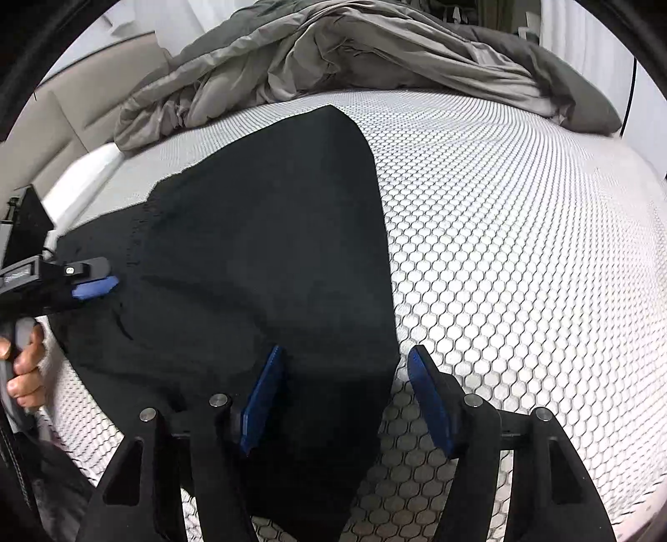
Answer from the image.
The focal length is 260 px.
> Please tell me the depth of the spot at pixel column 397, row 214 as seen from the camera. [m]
Approximately 0.232 m.
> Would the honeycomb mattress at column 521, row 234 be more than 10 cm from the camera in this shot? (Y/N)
Y.
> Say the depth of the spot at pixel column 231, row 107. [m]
Approximately 0.544 m.
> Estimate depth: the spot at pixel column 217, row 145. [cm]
Approximately 43.1 cm.
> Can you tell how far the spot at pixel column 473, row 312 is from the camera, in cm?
Approximately 16.8 cm.
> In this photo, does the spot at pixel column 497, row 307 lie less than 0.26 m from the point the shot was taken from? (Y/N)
Y.
